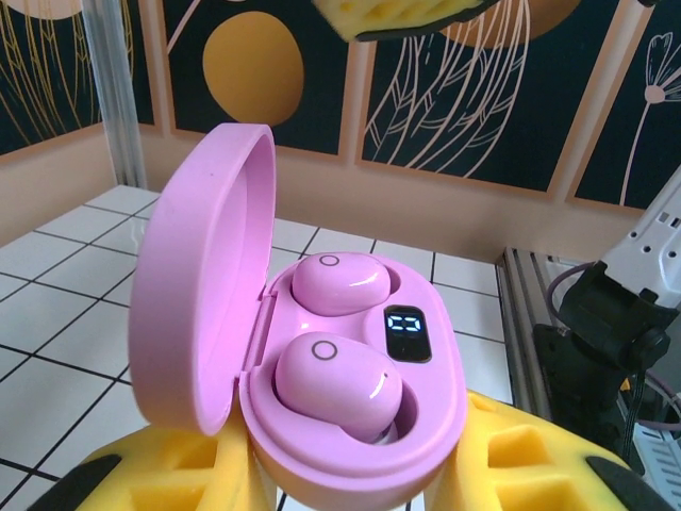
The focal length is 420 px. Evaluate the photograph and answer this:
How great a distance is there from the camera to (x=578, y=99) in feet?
1.978

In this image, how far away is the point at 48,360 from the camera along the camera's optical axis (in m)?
0.433

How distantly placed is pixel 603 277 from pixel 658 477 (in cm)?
19.2

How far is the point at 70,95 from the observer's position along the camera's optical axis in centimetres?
67.2

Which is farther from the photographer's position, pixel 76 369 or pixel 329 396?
pixel 76 369

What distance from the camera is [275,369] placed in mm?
73

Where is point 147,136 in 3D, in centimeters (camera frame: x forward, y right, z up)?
(79.2, -36.2, 22.9)

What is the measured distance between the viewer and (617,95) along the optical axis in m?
0.589

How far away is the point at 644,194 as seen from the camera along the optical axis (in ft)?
2.118

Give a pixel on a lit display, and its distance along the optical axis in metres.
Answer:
(407, 332), 0.081 metres

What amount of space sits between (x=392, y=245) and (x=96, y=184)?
21.61 inches

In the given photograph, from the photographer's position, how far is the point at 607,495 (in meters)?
0.054

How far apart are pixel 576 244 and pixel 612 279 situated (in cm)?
35.7

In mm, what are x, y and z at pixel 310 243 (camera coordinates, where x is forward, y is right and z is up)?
(683, -46, 24)

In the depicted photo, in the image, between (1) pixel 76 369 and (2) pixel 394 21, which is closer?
(2) pixel 394 21

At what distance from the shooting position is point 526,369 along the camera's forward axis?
49.1 centimetres

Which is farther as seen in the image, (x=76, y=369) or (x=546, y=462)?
(x=76, y=369)

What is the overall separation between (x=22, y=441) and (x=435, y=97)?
0.651 m
